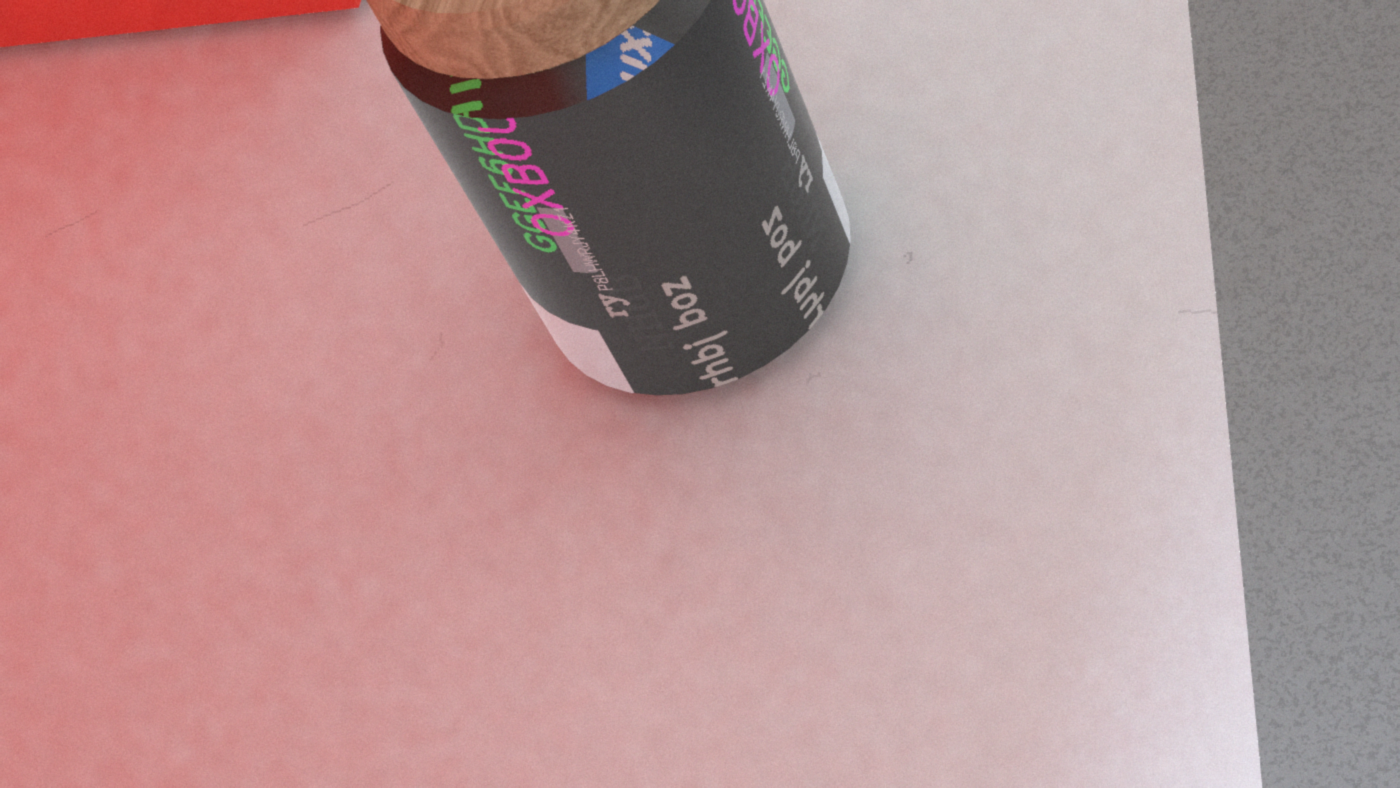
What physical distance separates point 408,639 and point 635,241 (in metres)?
0.09

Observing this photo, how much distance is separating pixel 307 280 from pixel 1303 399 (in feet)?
2.36

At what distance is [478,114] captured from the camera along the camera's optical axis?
14.19 inches

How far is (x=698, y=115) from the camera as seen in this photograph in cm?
36.8

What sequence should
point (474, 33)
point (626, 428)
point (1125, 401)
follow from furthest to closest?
point (626, 428), point (1125, 401), point (474, 33)

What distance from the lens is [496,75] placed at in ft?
1.16

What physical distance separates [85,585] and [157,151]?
11.8 cm

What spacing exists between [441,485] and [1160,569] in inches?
5.58

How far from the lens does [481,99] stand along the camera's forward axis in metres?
0.36

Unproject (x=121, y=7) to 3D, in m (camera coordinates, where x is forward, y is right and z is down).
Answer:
(0.532, -0.139, -0.093)

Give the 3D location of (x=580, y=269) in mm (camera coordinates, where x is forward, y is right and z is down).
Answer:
(390, -21, -22)

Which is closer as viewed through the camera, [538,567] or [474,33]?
[474,33]

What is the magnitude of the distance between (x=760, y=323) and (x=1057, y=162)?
0.07 m

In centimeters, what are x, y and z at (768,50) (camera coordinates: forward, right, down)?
(38.3, 1.2, -6.0)

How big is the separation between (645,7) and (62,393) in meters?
0.19

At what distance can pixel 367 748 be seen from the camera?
1.320 feet

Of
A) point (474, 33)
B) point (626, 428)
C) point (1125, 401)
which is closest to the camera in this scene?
point (474, 33)

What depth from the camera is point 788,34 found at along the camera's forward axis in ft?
1.55

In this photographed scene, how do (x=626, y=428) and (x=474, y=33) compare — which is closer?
(x=474, y=33)

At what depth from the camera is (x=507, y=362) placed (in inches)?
17.53

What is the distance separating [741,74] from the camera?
1.225 ft

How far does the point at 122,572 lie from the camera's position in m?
0.45

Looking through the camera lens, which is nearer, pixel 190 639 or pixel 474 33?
pixel 474 33
